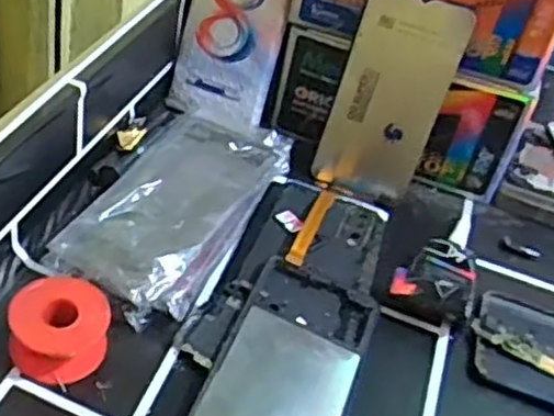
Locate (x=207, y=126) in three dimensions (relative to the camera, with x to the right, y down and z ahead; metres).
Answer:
(-0.051, -0.060, 0.550)

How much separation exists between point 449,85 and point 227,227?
0.181 meters

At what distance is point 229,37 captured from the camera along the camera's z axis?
574mm

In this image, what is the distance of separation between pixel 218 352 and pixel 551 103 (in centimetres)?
39.7

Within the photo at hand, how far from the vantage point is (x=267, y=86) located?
58.3 cm

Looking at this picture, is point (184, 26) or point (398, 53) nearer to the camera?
point (398, 53)

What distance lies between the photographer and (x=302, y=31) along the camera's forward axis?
1.833 feet

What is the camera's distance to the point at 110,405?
0.401 m

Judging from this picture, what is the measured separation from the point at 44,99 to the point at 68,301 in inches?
4.80

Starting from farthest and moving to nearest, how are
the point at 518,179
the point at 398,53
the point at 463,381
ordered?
the point at 518,179 > the point at 398,53 > the point at 463,381

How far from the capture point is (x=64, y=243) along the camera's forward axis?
0.433 metres

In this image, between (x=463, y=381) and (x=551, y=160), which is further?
(x=551, y=160)

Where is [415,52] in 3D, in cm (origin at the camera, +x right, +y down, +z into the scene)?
(9.2, -10.7, 52.7)

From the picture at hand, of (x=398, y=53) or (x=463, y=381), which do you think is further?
(x=398, y=53)

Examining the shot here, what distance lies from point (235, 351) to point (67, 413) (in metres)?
0.097

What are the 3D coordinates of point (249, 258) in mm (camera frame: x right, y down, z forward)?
(-19, 31, 486)

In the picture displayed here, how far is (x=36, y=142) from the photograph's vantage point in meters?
0.442

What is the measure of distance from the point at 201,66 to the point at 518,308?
0.283m

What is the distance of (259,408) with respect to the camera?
0.407 meters

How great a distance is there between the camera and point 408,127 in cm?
55.4

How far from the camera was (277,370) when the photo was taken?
428 mm

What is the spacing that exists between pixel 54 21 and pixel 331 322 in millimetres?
655

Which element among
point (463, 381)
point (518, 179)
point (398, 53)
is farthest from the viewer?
point (518, 179)
